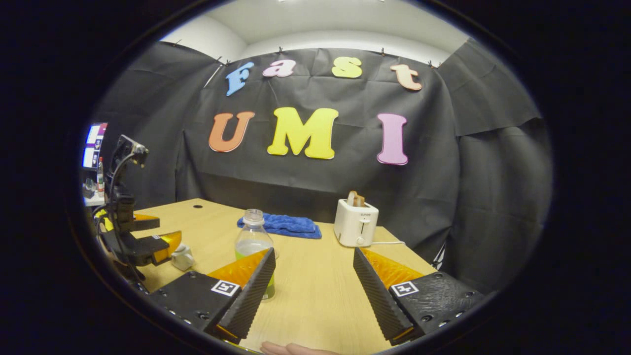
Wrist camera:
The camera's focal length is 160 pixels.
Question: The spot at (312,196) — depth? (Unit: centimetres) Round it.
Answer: 76 centimetres

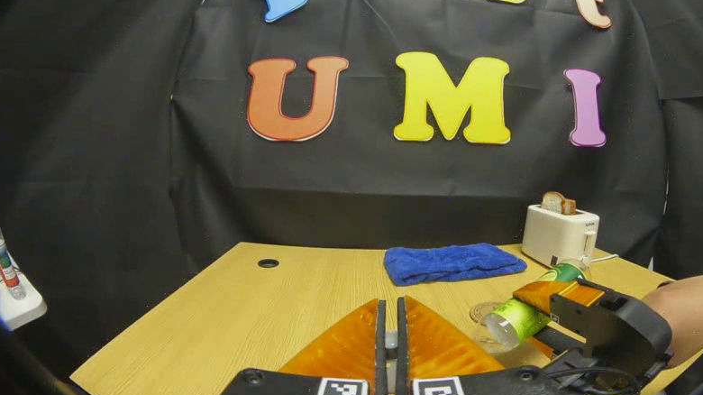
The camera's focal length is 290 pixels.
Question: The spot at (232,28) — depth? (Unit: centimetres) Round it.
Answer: 75 centimetres

